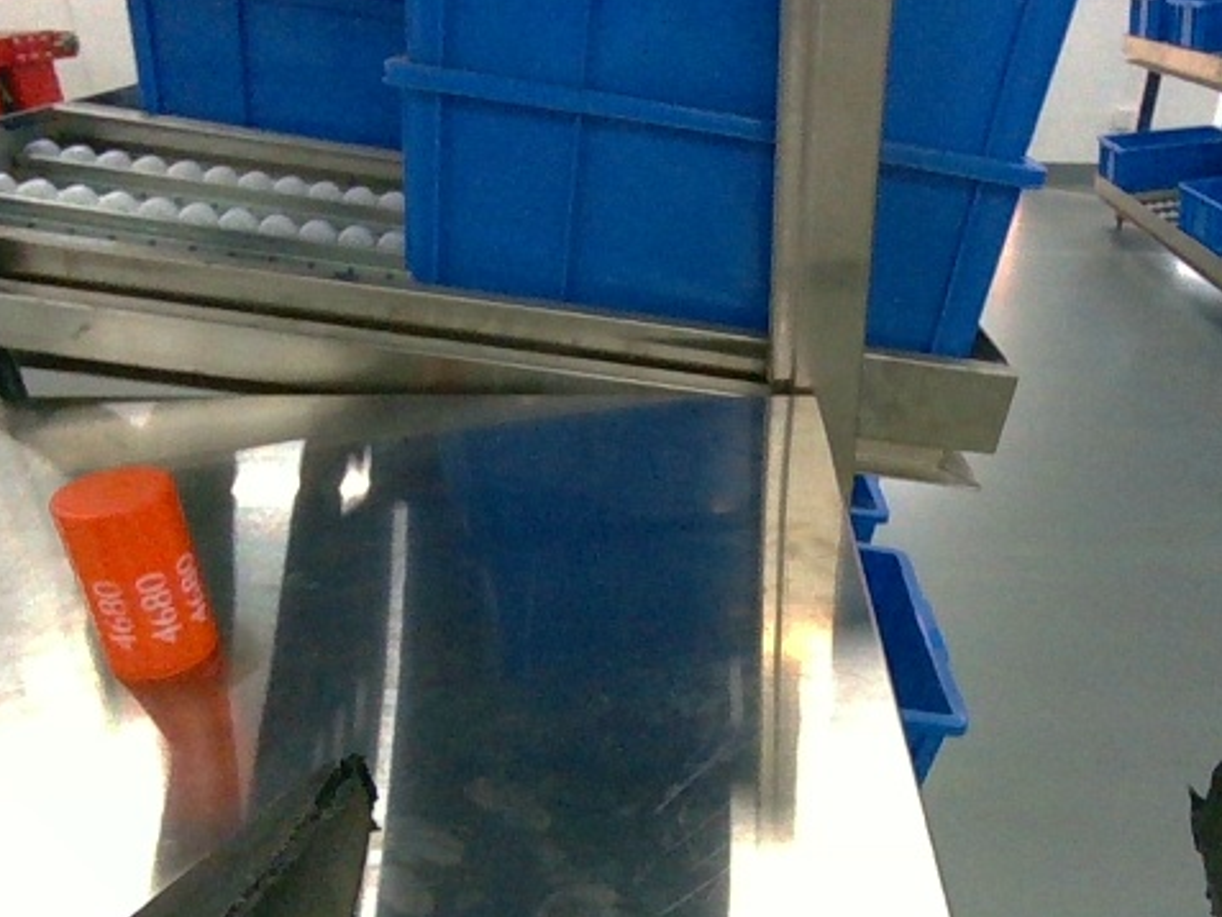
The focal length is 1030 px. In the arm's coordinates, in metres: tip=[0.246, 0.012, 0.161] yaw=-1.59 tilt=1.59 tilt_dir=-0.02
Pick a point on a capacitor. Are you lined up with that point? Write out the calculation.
Capacitor: at (137, 577)
Where the gripper would land, going straight down: below the image
Error right in the image ≈ -0.240 m
Error up in the image ≈ 0.285 m
Image right, in the arm's axes = (cos(yaw), sin(yaw)) = (cos(-1.59), sin(-1.59)) = (-0.019, -1.000)
Image up, in the arm's axes = (-sin(yaw), cos(yaw)) = (1.000, -0.019)
Move = error right × image right + error up × image up = -0.240 × (-0.019, -1.000) + 0.285 × (1.000, -0.019) = (0.290, 0.235) m
Target = tip + move = (0.246, 0.012) + (0.290, 0.235) = (0.536, 0.247) m
Distance to move = √(0.290² + 0.235²) = 0.373 m
Lined up (within 0.02 m)? 0.373 ≥ 0.02, so no
